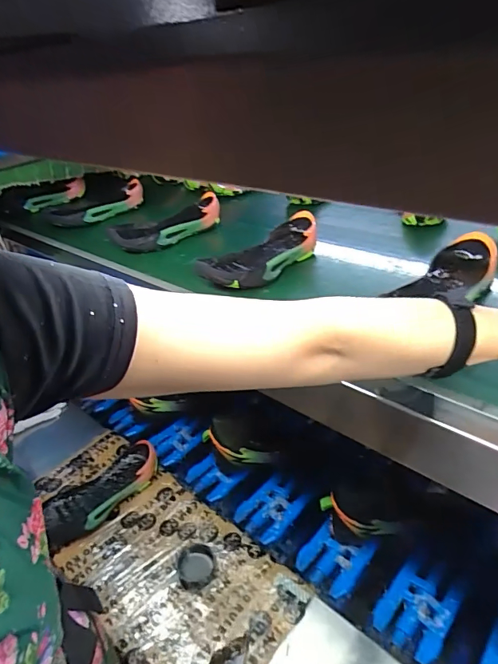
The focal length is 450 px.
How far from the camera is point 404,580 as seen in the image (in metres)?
0.704

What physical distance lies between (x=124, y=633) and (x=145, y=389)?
0.529m

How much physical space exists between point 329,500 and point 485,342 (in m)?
0.442

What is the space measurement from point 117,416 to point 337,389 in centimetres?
70.8

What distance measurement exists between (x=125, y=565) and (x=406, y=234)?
75.8cm

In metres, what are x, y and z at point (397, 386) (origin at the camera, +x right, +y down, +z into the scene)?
(0.159, 0.059, 0.485)

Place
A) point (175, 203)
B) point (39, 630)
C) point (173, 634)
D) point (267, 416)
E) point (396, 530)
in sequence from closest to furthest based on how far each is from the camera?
point (39, 630) → point (173, 634) → point (396, 530) → point (267, 416) → point (175, 203)

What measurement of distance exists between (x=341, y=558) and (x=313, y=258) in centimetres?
49.9

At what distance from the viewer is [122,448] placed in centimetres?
94.8

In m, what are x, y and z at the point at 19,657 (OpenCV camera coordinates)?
(-0.124, 0.176, 0.244)

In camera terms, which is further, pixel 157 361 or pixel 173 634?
pixel 173 634

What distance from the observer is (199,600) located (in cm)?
67.7

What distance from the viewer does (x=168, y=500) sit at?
83.1 centimetres

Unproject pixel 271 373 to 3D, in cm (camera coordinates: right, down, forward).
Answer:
(1.7, 3.1, 33.1)

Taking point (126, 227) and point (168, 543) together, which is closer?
point (168, 543)

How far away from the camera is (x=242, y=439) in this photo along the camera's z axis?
875 millimetres

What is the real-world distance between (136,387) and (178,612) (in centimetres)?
52.3

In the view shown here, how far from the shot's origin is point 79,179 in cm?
123.6

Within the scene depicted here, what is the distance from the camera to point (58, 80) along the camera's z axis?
41.9 cm

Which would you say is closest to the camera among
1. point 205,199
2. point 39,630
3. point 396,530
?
point 39,630

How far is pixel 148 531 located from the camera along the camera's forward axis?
78.3 centimetres

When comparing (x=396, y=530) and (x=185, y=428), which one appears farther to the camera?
(x=185, y=428)

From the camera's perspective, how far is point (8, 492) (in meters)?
0.273
